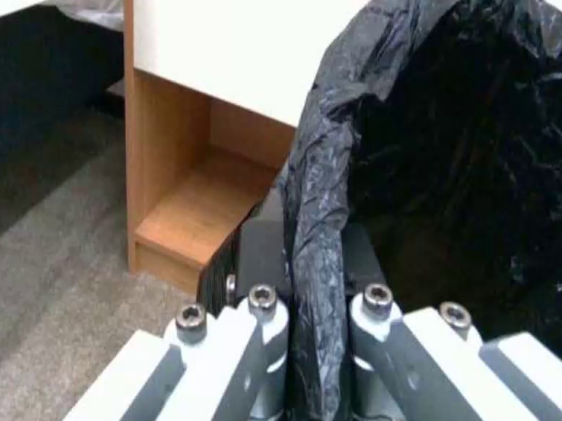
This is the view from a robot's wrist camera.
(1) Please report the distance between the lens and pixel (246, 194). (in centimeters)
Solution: 71.8 centimeters
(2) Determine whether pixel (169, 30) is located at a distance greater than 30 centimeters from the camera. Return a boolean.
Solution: true
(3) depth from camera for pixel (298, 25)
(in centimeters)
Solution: 38.7 centimeters
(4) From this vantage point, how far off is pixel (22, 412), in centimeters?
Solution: 42.8 centimeters
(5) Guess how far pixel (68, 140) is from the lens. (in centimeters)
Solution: 82.7 centimeters
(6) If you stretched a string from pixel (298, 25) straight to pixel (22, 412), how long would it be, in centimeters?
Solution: 48.7 centimeters
